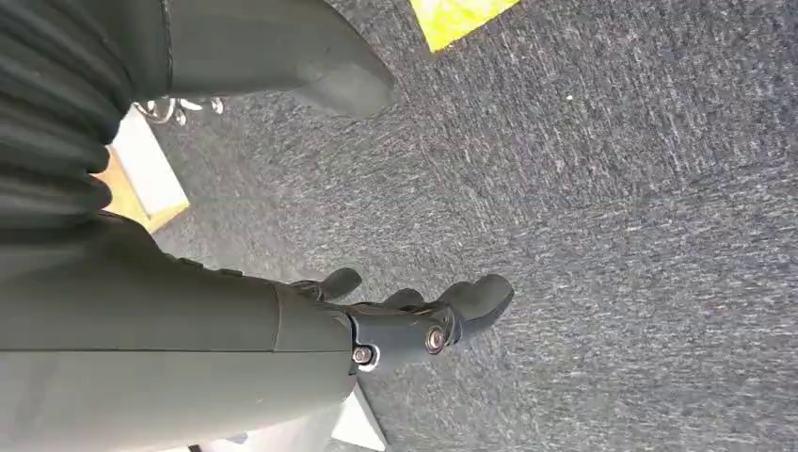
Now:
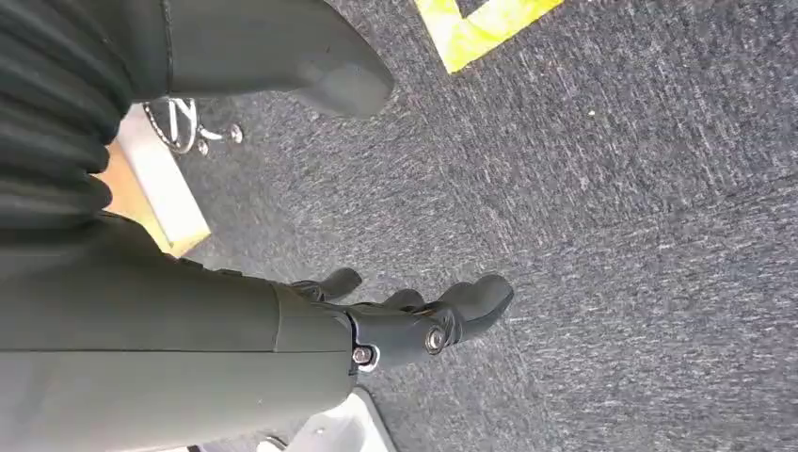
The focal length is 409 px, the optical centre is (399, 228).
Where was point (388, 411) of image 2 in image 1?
[367, 380]
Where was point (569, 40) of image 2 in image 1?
[551, 23]
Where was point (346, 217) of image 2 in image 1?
[328, 192]
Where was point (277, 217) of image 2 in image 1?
[257, 190]
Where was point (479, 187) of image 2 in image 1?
[459, 167]
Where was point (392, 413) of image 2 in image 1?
[372, 383]
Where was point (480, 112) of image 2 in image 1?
[462, 92]
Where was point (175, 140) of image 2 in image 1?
[152, 110]
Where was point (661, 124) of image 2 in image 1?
[634, 111]
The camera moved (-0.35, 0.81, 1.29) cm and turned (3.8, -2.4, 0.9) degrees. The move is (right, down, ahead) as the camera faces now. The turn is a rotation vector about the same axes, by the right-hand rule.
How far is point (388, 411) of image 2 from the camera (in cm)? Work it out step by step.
In image 1: (367, 380)
Lens distortion: small
With the camera's turn undone = (367, 380) rotated by (-3.8, 2.4, -0.9) degrees = (386, 412)
Disparity in x = 386 − 388 = -2 px, too small to triangulate
Depth by eye ≈ 105.0 cm
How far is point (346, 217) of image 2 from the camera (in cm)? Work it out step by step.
In image 1: (328, 192)
Lens distortion: small
With the camera's turn undone = (328, 192) rotated by (-3.8, 2.4, -0.9) degrees = (345, 220)
Disparity in y = 220 − 217 = 3 px, too small to triangulate
Depth by eye ≈ 88.6 cm
